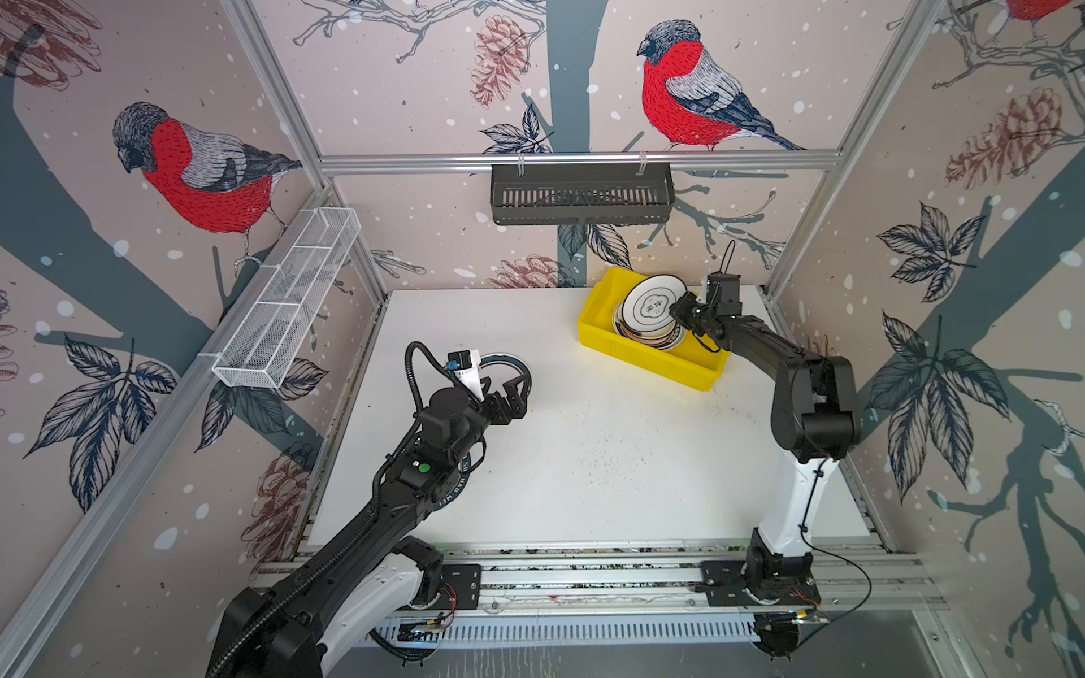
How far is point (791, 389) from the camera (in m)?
0.520
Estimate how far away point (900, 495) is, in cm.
81.1
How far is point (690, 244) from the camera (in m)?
1.187
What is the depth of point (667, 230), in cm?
115.4
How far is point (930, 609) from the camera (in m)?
0.719
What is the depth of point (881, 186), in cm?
99.0
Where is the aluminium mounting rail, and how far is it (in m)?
(587, 581), 0.763 m
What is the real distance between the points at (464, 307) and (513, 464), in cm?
52.2
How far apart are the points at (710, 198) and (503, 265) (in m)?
0.603
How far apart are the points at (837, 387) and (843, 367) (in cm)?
2.9
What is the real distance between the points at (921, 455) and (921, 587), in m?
0.238
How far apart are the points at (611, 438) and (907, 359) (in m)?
0.598
